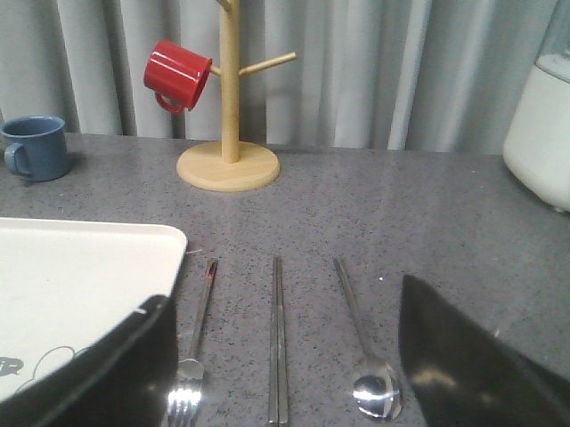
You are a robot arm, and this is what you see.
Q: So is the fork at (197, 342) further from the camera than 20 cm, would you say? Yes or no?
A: yes
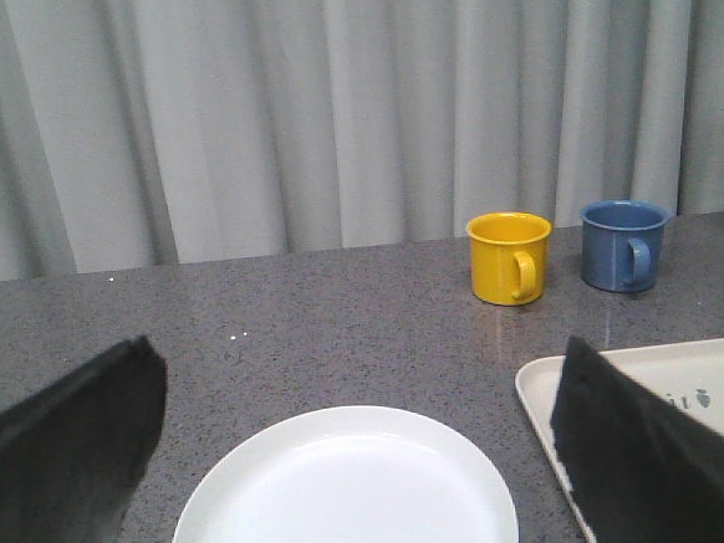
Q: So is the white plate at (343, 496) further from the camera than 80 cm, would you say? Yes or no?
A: no
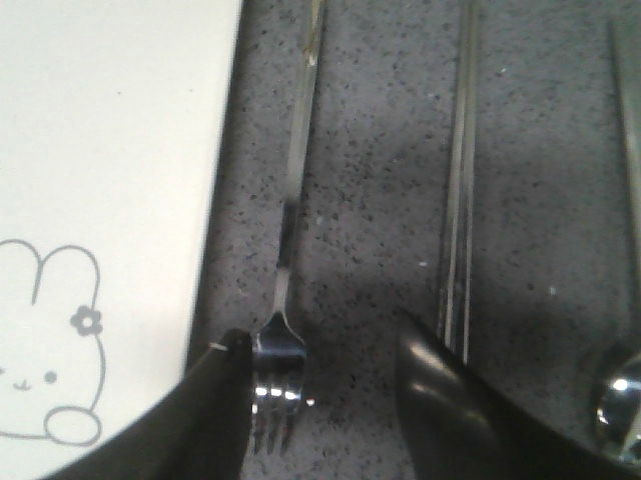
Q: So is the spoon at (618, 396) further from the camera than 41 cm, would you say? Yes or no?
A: no
